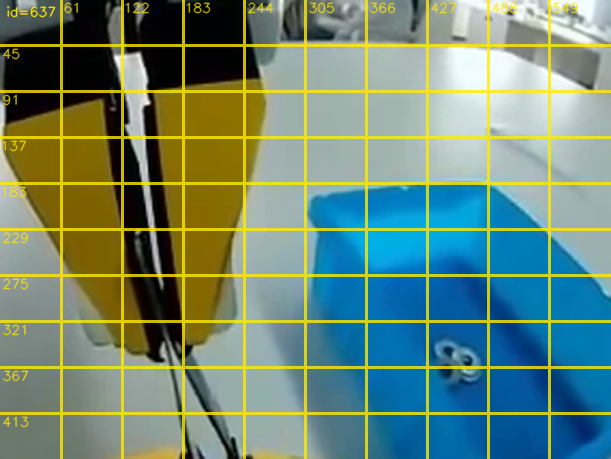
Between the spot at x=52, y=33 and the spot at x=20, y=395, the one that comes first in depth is the spot at x=52, y=33.
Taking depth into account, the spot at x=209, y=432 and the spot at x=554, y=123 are 24.7 inches apart.
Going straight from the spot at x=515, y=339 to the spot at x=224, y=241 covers 7.6 inches.
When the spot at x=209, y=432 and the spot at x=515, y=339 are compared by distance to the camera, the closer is the spot at x=209, y=432.
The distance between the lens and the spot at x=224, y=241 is 3.7 inches.
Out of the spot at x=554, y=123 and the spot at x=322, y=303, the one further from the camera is the spot at x=554, y=123.
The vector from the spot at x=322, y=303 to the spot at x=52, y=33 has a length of 7.0 inches.
